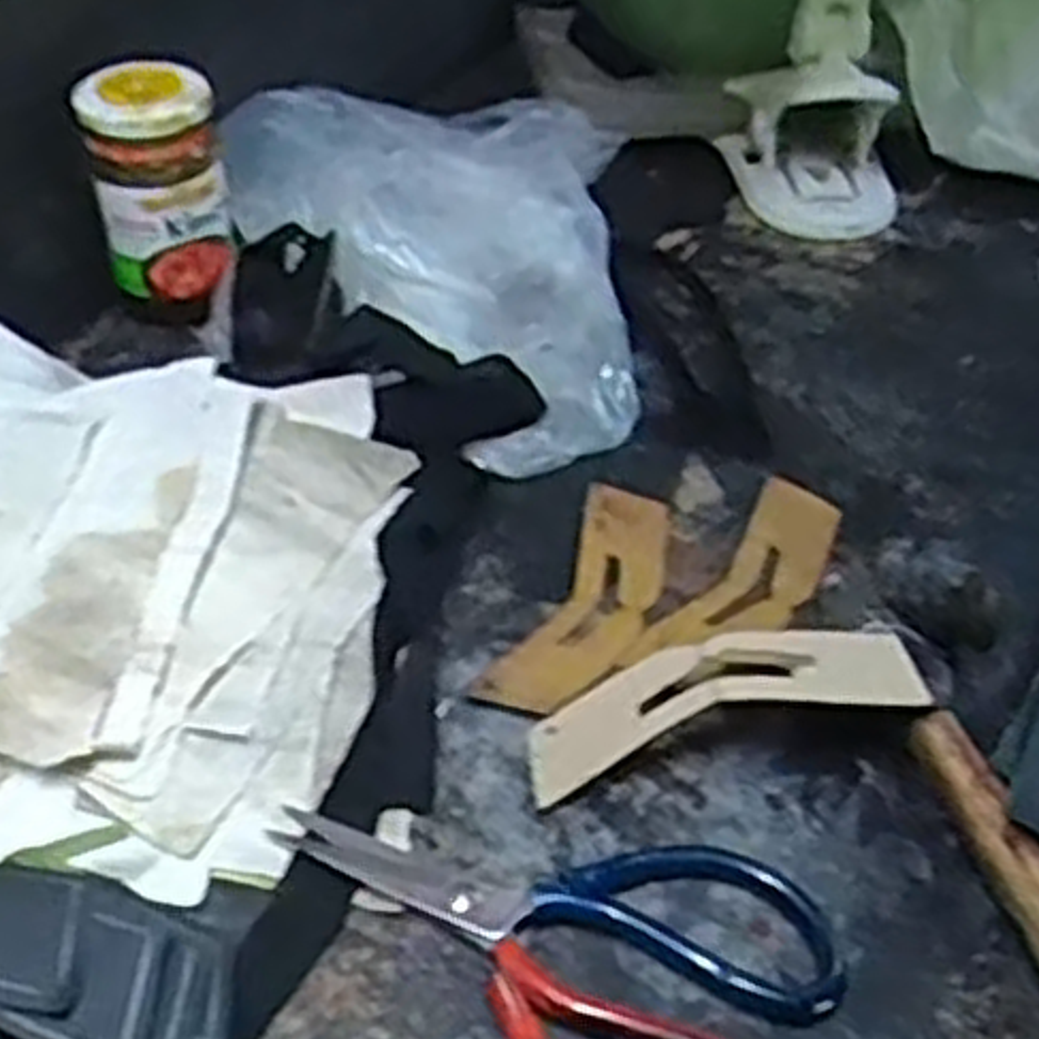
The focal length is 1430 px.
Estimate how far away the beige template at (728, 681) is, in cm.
52.2
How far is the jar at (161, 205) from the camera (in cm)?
67.2
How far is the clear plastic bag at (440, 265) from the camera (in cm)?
71.9
